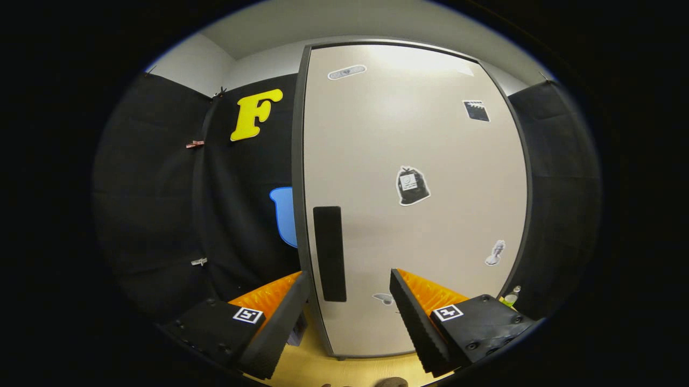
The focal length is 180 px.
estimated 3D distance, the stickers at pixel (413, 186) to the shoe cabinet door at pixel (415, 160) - 4 centimeters
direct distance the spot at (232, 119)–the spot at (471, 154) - 100 centimeters
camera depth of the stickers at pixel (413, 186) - 22 centimeters
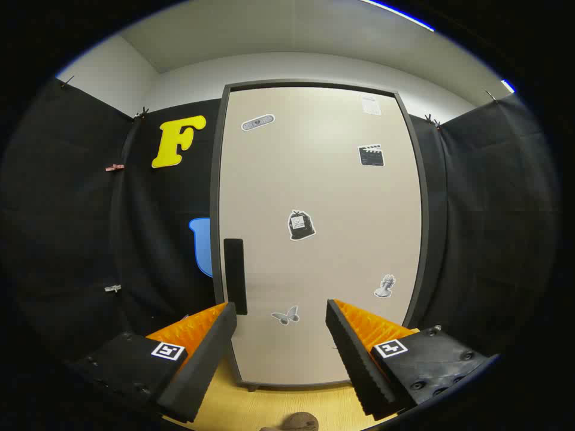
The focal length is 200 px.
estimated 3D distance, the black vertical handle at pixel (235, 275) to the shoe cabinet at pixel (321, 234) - 17 centimeters
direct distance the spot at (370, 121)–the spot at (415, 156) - 11 centimeters
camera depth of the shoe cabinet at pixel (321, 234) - 31 centimeters
